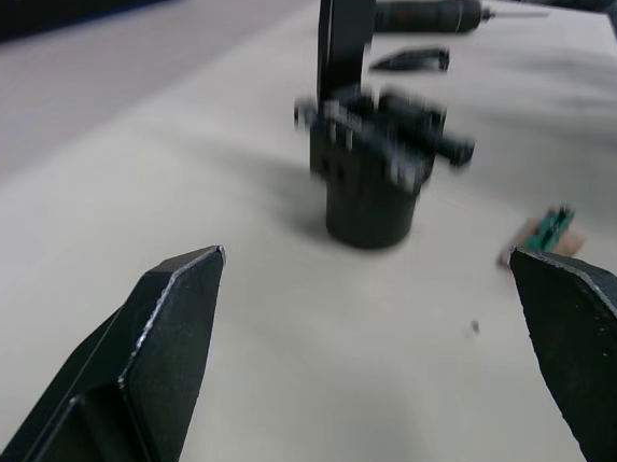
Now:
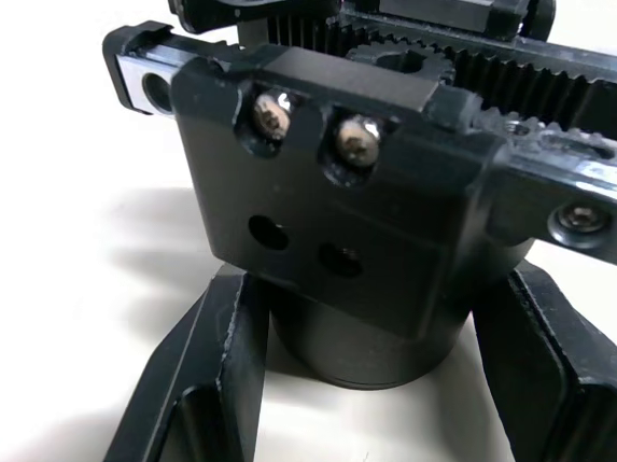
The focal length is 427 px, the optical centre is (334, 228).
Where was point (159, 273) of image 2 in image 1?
[301, 183]
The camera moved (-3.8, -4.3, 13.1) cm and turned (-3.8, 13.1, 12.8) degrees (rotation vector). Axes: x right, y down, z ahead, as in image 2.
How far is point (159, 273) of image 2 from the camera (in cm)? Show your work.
Same point in image 1: (301, 183)
Lens distortion: small
Without the rotation = (301, 183) rotated by (3.8, -13.1, -12.8) degrees = (186, 172)
Disparity in y = 172 − 273 = -101 px
Pixels from centre = 172 − 228 = -56 px
Depth = (focal length × move down − pixels from centre × move ahead) / disparity = (427 × (-4.3) − (-56) × 13.1) / (-101) = (-1836.1 − (-733.6)) / (-101) = -1102.5 / (-101) = 10.9 cm
